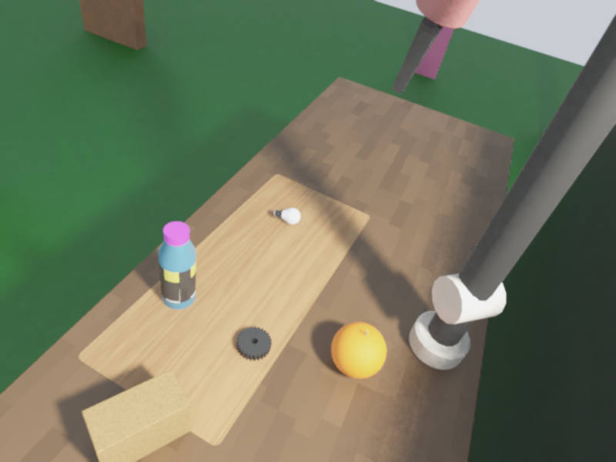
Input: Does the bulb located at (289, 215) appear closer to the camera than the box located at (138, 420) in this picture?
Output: No
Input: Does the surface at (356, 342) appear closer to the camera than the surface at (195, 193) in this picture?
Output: Yes
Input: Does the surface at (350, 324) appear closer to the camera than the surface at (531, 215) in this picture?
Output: No
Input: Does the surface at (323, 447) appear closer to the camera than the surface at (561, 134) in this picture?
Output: No
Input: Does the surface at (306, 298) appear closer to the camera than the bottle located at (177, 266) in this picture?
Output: No
